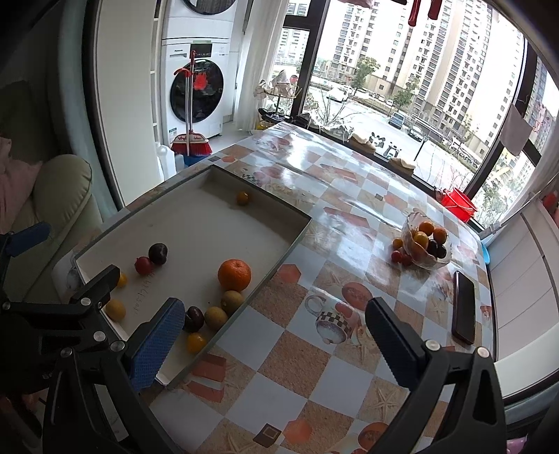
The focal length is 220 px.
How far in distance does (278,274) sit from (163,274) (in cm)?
14.7

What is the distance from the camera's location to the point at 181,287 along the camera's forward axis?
23.2cm

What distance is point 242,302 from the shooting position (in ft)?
0.676

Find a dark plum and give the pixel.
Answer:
(158,253)

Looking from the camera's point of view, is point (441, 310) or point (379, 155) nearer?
point (441, 310)

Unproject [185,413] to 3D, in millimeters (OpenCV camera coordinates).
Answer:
(-87, 171, 144)

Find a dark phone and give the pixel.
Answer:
[464,307]

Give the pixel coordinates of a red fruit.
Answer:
(143, 265)

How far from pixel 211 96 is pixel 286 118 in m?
0.632

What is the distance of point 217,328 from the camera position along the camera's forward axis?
200 millimetres

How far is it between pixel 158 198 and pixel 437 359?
345 millimetres

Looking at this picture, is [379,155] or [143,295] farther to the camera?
[379,155]

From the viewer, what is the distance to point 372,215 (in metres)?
0.393

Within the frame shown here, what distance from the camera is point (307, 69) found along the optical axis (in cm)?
132.1

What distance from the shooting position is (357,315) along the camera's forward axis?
25.1cm

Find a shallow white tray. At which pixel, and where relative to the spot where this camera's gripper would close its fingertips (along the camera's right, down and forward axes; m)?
(210,223), offset (-0.095, -0.059, 0.176)

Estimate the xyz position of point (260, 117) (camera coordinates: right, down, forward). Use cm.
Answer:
(-11.7, -101.5, 160.3)

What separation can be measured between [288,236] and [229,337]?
16.6 centimetres

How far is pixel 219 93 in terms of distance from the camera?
4.254 ft

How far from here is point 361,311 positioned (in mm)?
256

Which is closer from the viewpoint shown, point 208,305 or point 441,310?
point 208,305

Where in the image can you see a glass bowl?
[425, 240]

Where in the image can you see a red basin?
[458, 204]
